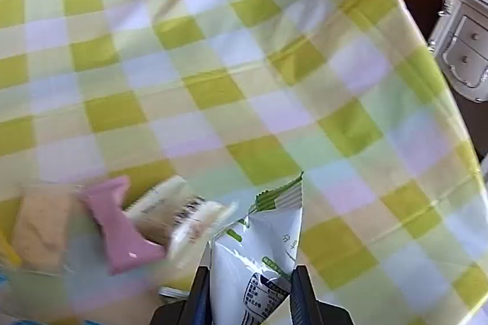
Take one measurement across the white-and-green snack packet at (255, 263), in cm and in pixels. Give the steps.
Physical size ≈ 2.7 cm
Opposite edges: (210, 257), (292, 268)
Apparent size = sqrt((292 - 210)^2 + (268 - 257)^2) = 83 px
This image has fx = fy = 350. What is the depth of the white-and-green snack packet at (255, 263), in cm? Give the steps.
Distance = focal length * physical size / apparent size = 350 * 2.7 / 83 = 11.4 cm
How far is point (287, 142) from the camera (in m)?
0.350
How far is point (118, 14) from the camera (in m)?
0.405
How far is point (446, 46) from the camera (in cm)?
121.1
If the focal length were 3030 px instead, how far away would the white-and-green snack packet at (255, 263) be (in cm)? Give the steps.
Distance = focal length * physical size / apparent size = 3030 * 2.7 / 83 = 98.6 cm
